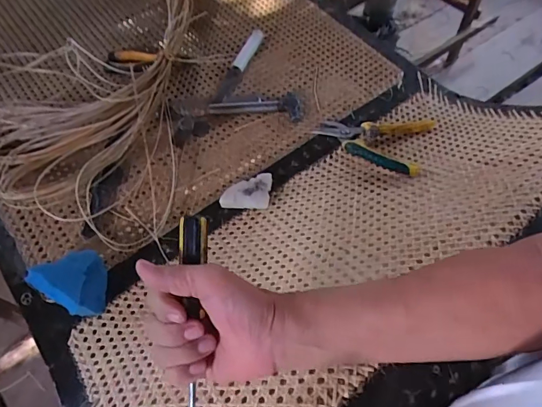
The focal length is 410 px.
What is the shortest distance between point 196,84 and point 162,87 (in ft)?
0.20

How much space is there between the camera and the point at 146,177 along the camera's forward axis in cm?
64.2

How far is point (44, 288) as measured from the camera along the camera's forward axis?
0.52 metres

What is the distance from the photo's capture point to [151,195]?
0.63m

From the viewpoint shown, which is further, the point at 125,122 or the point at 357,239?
the point at 125,122

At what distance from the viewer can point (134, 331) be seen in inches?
19.97

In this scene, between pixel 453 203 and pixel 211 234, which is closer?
pixel 453 203

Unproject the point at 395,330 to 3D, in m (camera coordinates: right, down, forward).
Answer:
(0.098, 0.100, 0.324)

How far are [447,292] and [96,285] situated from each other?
0.41 metres

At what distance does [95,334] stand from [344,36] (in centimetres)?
66.1

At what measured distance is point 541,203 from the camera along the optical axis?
0.46m

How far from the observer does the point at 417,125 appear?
2.114 ft

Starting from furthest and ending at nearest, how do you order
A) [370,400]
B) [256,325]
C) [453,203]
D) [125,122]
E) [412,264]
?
[125,122] > [453,203] > [412,264] > [370,400] > [256,325]

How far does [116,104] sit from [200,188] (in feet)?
0.64

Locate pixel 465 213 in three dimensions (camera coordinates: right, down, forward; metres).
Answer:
(0.227, 0.012, 0.482)

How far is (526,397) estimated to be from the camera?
0.866ft

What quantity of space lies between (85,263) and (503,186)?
0.52 metres

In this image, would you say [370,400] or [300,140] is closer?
[370,400]

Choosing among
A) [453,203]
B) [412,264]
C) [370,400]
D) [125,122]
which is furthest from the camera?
[125,122]

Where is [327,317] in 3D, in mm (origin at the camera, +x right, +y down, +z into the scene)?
(45, 90, 326)

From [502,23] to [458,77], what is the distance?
11.38 inches

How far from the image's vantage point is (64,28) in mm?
801

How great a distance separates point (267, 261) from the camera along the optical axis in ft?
1.72
